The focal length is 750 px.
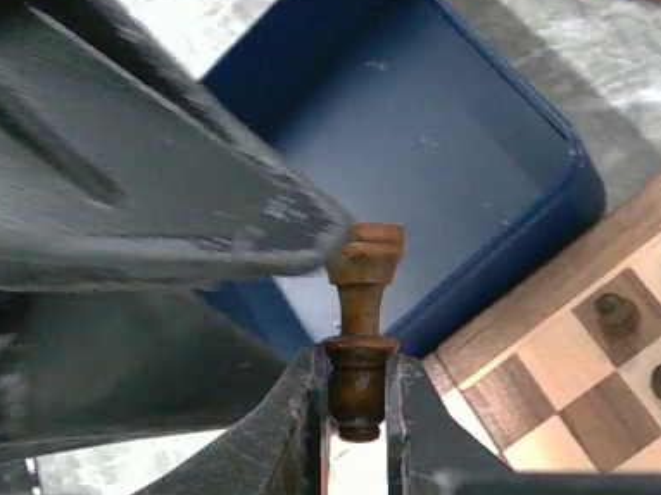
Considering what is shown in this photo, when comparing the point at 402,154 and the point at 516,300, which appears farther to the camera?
the point at 402,154

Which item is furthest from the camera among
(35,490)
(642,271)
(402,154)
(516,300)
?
(35,490)

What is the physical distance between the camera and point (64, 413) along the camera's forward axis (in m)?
0.172

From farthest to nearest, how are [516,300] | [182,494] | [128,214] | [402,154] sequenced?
1. [402,154]
2. [516,300]
3. [128,214]
4. [182,494]

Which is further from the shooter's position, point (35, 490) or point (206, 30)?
point (206, 30)

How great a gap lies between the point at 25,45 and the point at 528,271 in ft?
0.792

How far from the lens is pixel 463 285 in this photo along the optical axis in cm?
30.5

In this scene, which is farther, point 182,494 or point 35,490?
point 35,490

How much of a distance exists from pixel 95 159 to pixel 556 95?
29.2cm

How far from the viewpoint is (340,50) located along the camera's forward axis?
0.433 metres

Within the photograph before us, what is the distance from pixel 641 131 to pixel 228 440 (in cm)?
29.4

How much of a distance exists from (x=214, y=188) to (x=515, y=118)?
0.278 meters

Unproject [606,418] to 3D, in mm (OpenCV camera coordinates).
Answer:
(110, 68, 287)

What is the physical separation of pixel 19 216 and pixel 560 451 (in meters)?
0.244

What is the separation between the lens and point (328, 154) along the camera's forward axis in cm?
42.1

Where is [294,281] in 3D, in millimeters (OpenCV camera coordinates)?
(-19, 19, 409)

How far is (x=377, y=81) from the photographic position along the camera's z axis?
0.417 m

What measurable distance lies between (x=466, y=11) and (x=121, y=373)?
29.9cm

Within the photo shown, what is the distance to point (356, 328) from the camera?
14.7 centimetres

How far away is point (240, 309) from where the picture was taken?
41.6 centimetres

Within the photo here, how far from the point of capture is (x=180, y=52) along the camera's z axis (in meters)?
0.506

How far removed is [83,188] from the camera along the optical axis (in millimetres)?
114

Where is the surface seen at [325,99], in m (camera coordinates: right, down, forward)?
(-0.002, -0.084, 0.433)
